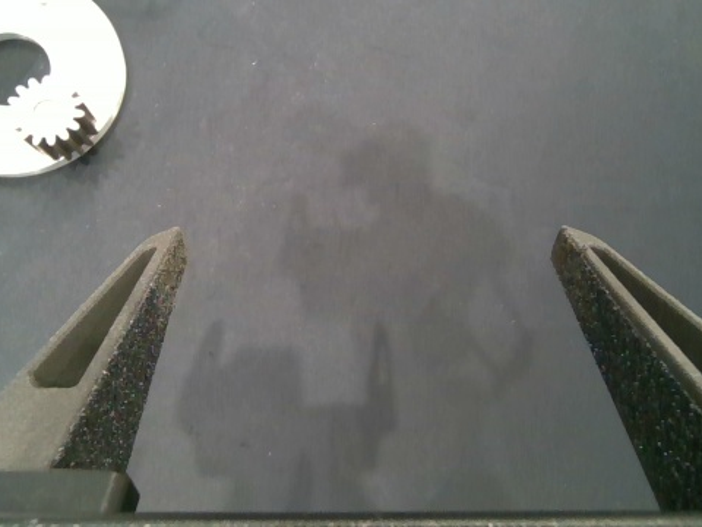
the disc at x=100, y=59 → the point at x=225, y=44 length - 82 mm.
the disc at x=100, y=59 distance to camera - 298 mm.
the point at x=234, y=319 distance to camera - 293 mm.
which farther the point at x=682, y=236 vs the point at x=692, y=357 - The point at x=682, y=236.
the point at x=225, y=44 range from camera - 322 mm.
the point at x=667, y=435 camera distance - 84 mm.
